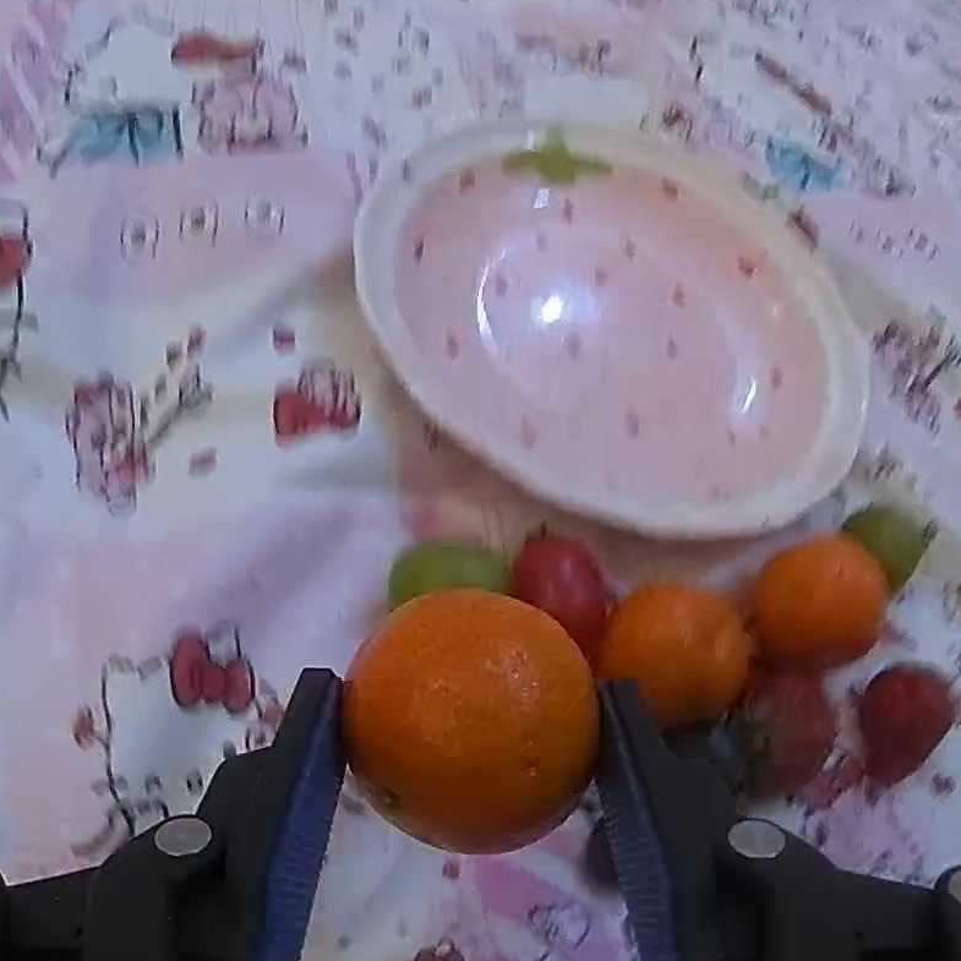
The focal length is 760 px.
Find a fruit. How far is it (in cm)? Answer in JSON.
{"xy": [471, 699], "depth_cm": 10.3}
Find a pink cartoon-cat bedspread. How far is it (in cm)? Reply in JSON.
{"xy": [9, 444], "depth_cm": 20.0}
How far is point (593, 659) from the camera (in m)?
0.196
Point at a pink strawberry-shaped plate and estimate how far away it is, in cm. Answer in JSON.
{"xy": [587, 301], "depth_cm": 28.0}
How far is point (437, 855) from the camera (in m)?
0.175
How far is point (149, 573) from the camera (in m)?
0.180
